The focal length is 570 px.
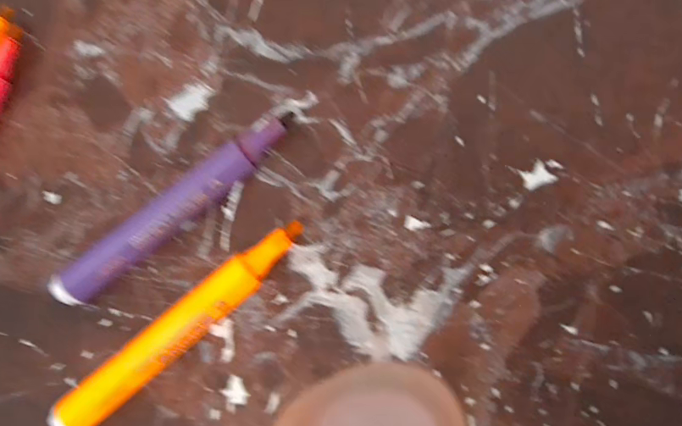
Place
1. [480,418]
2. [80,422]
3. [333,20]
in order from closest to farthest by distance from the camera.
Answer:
[480,418], [80,422], [333,20]

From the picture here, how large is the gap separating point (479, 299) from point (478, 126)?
6.5 centimetres

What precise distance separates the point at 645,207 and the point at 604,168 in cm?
2.0

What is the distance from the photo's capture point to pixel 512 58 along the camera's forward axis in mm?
232

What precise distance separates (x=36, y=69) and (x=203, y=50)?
0.303 feet

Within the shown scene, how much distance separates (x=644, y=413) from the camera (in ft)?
0.620

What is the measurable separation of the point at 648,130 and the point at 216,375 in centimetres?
19.0

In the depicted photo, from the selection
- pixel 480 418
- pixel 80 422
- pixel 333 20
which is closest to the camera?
pixel 480 418

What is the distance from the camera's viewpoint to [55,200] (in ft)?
0.897

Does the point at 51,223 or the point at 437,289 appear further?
the point at 51,223

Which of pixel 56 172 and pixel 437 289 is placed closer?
pixel 437 289

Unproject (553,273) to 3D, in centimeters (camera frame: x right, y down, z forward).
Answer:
(7.8, 2.1, 20.7)

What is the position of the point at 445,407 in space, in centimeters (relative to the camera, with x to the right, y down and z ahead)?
(1.0, 1.7, 5.4)

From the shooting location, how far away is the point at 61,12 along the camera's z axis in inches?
11.84

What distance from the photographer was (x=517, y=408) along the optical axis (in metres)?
0.199

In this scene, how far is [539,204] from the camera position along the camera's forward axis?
215mm

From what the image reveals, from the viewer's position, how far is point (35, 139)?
285mm

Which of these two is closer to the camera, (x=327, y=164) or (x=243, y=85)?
(x=327, y=164)

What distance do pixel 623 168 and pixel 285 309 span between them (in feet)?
0.458

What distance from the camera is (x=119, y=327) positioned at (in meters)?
0.249

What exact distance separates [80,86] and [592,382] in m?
0.259

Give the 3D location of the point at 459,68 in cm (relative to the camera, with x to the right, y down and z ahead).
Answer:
(5.0, -5.6, 23.7)

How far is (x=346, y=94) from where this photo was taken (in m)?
0.248
